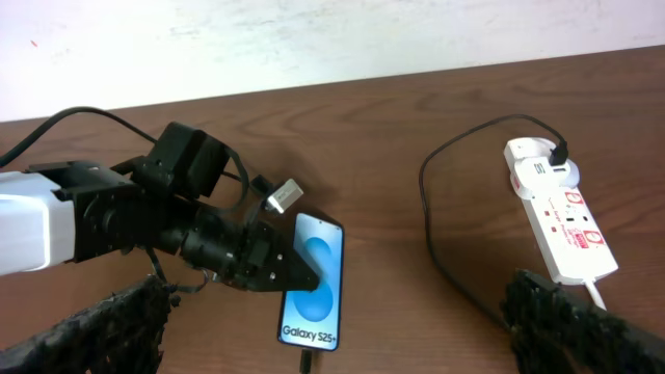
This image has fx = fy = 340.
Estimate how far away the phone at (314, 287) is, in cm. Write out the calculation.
Physical size ≈ 14.1 cm
Opposite edges: (306, 347), (324, 222)
Size in pixels = √((324 − 306)² + (347 − 222)²) = 126 px
Distance from the camera = focal length × physical size / size in pixels = 340 × 14.1 / 126 = 38.0 cm
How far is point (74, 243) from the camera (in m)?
0.243
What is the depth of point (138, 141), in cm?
68.5
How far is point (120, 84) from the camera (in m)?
0.671
